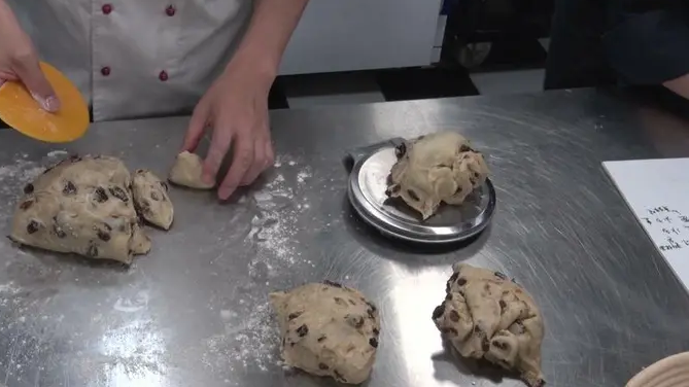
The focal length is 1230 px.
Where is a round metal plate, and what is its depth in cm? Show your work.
Location: (406, 215)
Endpoints: (348, 180), (483, 229)
Size in the image = √((483 - 348)² + (229 - 180)²) = 144 px
True size ≈ 18.9 cm
Depth = focal length · true size / size in the image = 1230 · 18.9 / 144 = 161.4 cm
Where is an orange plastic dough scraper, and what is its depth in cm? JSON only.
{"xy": [38, 117], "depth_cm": 159.9}
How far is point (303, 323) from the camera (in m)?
1.47
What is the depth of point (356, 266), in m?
1.60
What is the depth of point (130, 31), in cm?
184.7
